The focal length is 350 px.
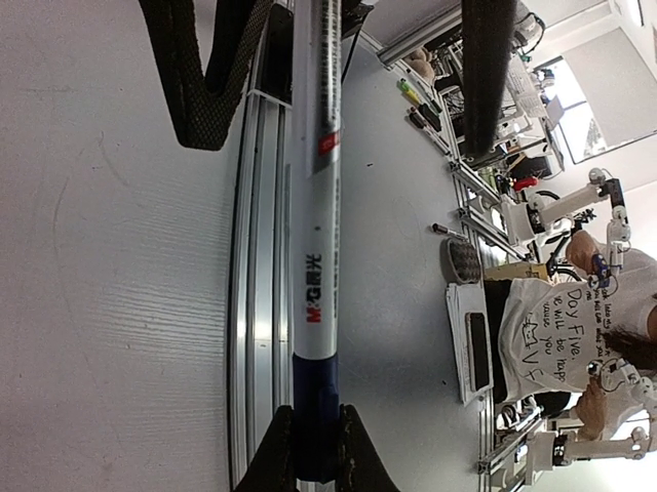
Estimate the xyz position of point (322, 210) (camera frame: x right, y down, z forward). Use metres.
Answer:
(0.001, -0.006, 0.070)

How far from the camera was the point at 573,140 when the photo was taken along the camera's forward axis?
11.811ft

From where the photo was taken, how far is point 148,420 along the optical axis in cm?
23.6

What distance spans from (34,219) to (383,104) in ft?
1.906

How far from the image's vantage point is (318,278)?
7.1cm

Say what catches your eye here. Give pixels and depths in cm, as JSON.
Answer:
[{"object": "white marker", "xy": [316, 236], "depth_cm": 7.0}]

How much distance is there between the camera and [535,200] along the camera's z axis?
85.2 cm

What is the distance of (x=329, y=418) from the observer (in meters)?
0.076

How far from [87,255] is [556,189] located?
487.3cm

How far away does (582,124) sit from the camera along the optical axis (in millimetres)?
3467

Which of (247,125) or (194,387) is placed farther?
(247,125)

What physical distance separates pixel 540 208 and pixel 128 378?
0.999 m

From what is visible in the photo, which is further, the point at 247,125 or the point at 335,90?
the point at 247,125

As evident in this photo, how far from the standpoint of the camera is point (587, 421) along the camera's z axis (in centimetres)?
59.7

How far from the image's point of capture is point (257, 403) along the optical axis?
299 mm

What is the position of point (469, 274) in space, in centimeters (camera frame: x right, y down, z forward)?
(28.5, 6.5, 62.2)

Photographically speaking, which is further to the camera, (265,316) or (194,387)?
(265,316)

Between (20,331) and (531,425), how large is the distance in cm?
105.5
